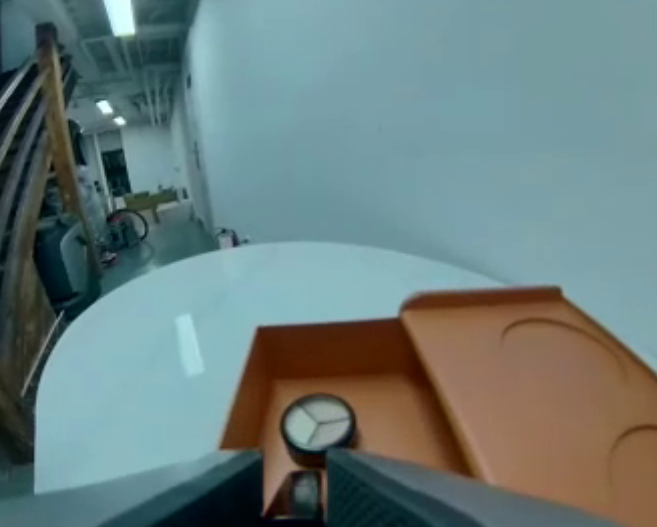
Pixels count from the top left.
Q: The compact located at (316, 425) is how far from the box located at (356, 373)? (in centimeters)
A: 7.0 cm.
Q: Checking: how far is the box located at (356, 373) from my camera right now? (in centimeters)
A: 23.6 cm.
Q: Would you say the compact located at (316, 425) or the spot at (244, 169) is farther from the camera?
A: The spot at (244, 169).
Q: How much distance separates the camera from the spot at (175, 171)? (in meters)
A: 3.948 m.
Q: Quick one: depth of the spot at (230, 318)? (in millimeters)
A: 338 mm.
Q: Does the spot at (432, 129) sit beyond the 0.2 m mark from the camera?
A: Yes.
